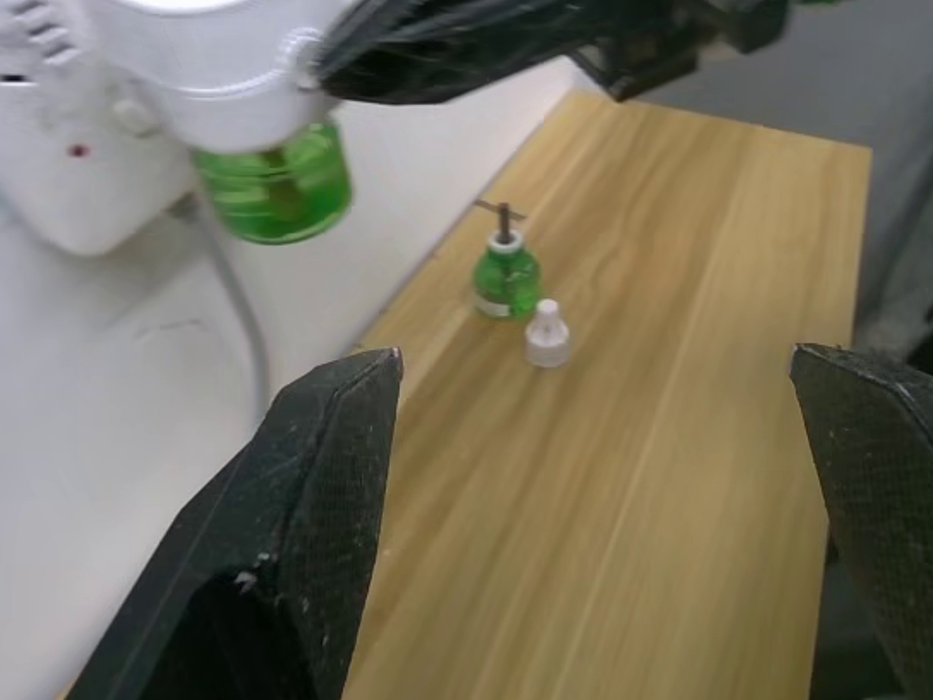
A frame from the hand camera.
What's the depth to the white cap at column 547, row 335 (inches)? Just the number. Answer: 16.2
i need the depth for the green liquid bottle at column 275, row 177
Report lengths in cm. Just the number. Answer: 20.0
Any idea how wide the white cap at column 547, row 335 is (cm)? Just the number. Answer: 2.7
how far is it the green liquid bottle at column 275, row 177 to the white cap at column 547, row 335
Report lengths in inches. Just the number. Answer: 9.2
